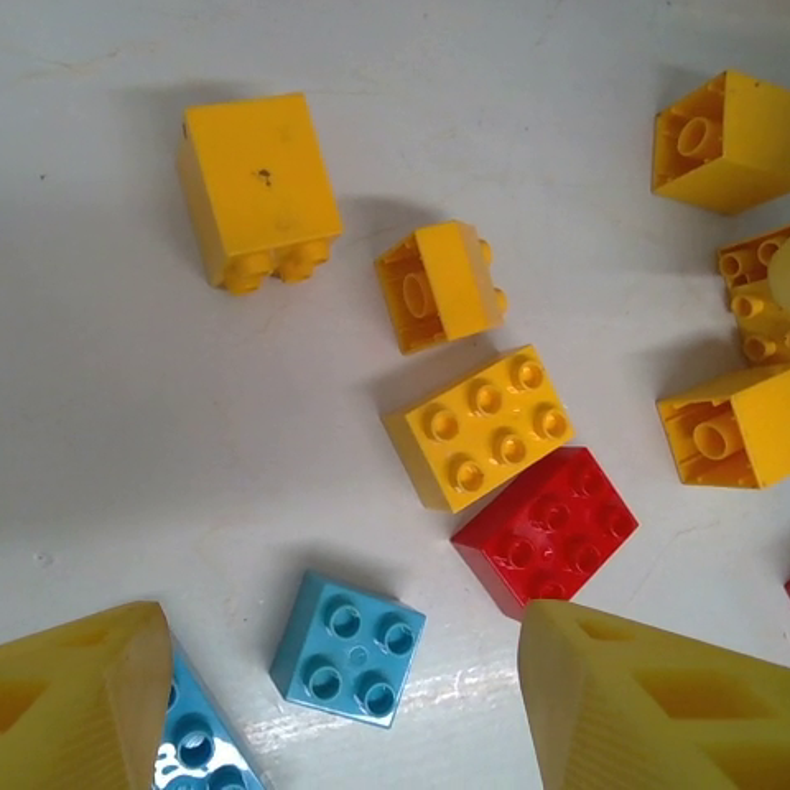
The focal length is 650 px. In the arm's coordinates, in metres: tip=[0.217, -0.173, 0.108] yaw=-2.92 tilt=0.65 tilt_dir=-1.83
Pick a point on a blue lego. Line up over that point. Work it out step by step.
Blue lego: pixel (349, 647)
Going straight down, the gripper lands at: (232, 556)
Gap right in the picture ≈ 0.027 m
Gap up in the picture ≈ -0.024 m
Picture right, in the arm's axes = (cos(yaw), sin(yaw)) = (cos(-2.92), sin(-2.92)) = (-0.976, -0.220)
Picture up, in the arm's axes = (-sin(yaw), cos(yaw)) = (0.220, -0.976)
Move = gap right × picture right + gap up × picture up = 0.027 × (-0.976, -0.220) + (-0.024) × (0.220, -0.976) = (-0.032, 0.017) m
New position = tip + move = (0.217, -0.173) + (-0.032, 0.017) = (0.185, -0.156) m
Length of the move = √((-0.032)² + 0.017²) = 0.036 m
Lined up before the move (within 0.02 m)? 0.036 ≥ 0.02, so no
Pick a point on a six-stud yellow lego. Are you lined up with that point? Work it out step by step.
Six-stud yellow lego: pixel (481, 425)
Going straight down, the gripper lands at: (232, 556)
Gap right in the picture ≈ 0.069 m
Gap up in the picture ≈ 0.036 m
Picture right, in the arm's axes = (cos(yaw), sin(yaw)) = (cos(-2.92), sin(-2.92)) = (-0.976, -0.220)
Picture up, in the arm's axes = (-sin(yaw), cos(yaw)) = (0.220, -0.976)
Move = gap right × picture right + gap up × picture up = 0.069 × (-0.976, -0.220) + 0.036 × (0.220, -0.976) = (-0.059, -0.050) m
New position = tip + move = (0.217, -0.173) + (-0.059, -0.050) = (0.158, -0.223) m
Length of the move = √((-0.059)² + (-0.050)²) = 0.077 m
Lined up (within 0.02 m)? 0.077 ≥ 0.02, so no
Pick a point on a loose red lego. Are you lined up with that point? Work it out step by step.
Loose red lego: pixel (547, 530)
Going straight down, the gripper lands at: (232, 556)
Gap right in the picture ≈ 0.089 m
Gap up in the picture ≈ 0.005 m
Picture right, in the arm's axes = (cos(yaw), sin(yaw)) = (cos(-2.92), sin(-2.92)) = (-0.976, -0.220)
Picture up, in the arm's axes = (-sin(yaw), cos(yaw)) = (0.220, -0.976)
Move = gap right × picture right + gap up × picture up = 0.089 × (-0.976, -0.220) + 0.005 × (0.220, -0.976) = (-0.086, -0.024) m
New position = tip + move = (0.217, -0.173) + (-0.086, -0.024) = (0.131, -0.197) m
Length of the move = √((-0.086)² + (-0.024)²) = 0.089 m
Lined up (within 0.02 m)? 0.089 ≥ 0.02, so no
